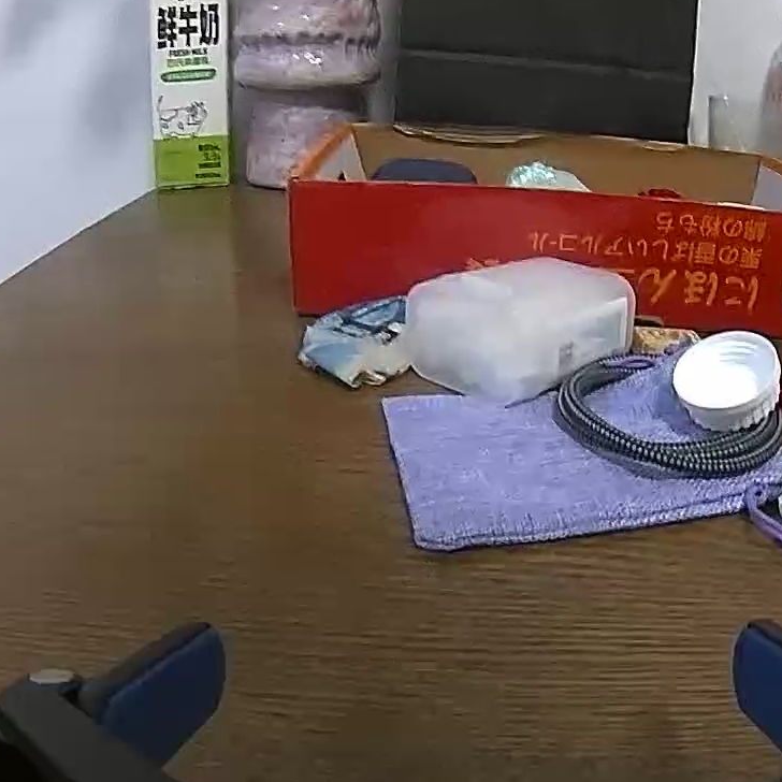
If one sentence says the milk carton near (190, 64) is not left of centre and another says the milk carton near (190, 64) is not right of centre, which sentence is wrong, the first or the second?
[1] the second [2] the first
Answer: 2
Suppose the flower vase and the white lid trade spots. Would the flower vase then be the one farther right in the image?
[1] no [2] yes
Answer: 2
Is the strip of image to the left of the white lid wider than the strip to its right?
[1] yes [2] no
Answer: 1
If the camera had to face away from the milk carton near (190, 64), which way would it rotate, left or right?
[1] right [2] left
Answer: 1
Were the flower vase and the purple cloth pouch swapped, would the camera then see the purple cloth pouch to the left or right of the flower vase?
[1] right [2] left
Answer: 2
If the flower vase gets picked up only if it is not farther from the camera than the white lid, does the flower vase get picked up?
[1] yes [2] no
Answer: 2
